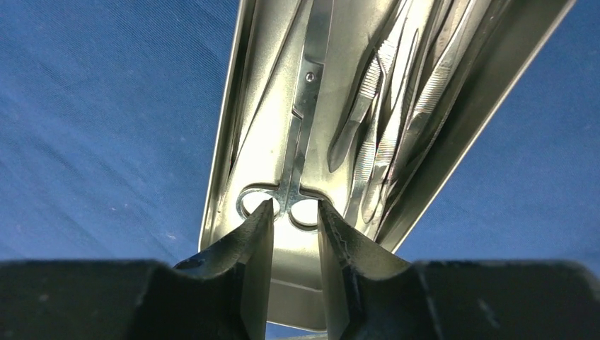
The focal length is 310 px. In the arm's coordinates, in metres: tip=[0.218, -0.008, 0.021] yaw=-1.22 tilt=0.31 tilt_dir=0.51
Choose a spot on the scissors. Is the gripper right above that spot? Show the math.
Scissors: at (286, 194)
Going straight down, the gripper lands at: (296, 192)
Gap right in the picture ≈ -0.005 m
Gap up in the picture ≈ -0.002 m
Picture right, in the arm's axes = (cos(yaw), sin(yaw)) = (cos(-1.22), sin(-1.22)) = (0.344, -0.939)
Picture up, in the arm's axes = (-sin(yaw), cos(yaw)) = (0.939, 0.344)
Move = gap right * picture right + gap up * picture up = -0.005 * (0.344, -0.939) + (-0.002) * (0.939, 0.344) = (-0.004, 0.004) m
New position = tip + move = (0.218, -0.008) + (-0.004, 0.004) = (0.214, -0.004) m
Distance to move = sqrt((-0.004)^2 + 0.004^2) = 0.006 m
Lined up (within 0.02 m)? 0.006 < 0.02, so yes
